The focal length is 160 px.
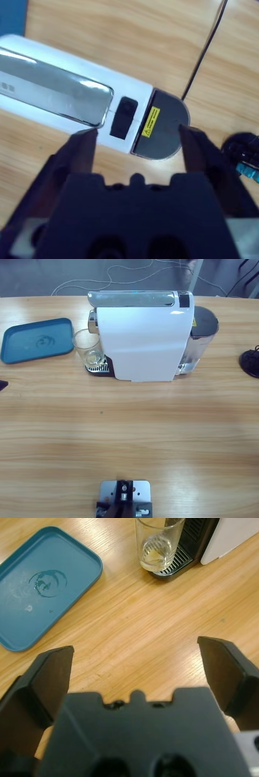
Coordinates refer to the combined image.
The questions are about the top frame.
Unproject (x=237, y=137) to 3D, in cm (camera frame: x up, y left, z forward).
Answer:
(-2.1, -27.0, 38.4)

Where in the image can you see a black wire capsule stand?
(253, 156)

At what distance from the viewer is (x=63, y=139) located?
414 mm

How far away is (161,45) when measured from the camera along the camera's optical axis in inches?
15.11

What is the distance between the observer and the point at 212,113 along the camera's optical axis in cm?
39.1

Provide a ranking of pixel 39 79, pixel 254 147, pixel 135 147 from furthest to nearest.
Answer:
pixel 254 147, pixel 135 147, pixel 39 79

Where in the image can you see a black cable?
(205, 49)

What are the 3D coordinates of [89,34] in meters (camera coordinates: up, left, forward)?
(0.221, 0.093, 0.389)

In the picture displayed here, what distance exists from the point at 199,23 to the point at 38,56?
0.364m

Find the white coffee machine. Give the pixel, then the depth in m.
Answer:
(49,92), 0.183 m

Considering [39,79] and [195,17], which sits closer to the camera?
[39,79]

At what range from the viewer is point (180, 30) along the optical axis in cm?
37.9

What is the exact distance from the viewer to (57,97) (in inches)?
7.22

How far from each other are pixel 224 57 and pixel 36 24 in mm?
452

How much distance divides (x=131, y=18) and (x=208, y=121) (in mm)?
306

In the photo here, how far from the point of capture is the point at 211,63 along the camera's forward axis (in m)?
0.381

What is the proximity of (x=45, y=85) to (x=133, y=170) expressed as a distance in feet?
0.973

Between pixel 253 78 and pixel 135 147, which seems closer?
pixel 135 147

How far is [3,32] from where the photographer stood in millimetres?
396

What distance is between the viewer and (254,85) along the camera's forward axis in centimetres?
38.0

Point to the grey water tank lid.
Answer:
(162, 127)
